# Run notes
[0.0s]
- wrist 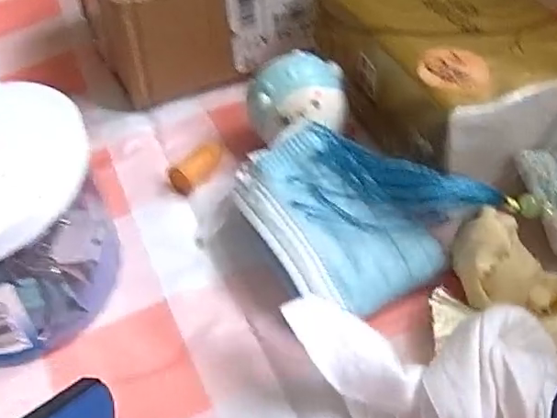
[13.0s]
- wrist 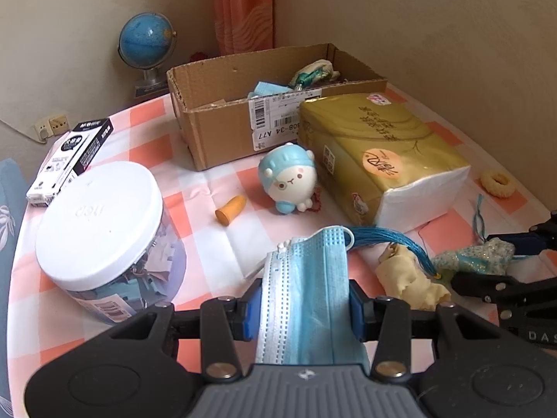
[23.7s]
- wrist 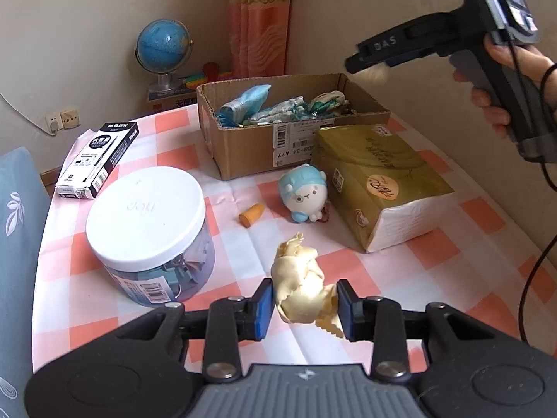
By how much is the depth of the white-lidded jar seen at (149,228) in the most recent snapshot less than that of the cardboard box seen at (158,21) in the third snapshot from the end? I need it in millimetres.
147 mm
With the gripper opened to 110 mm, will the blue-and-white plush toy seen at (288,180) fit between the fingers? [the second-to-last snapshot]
yep
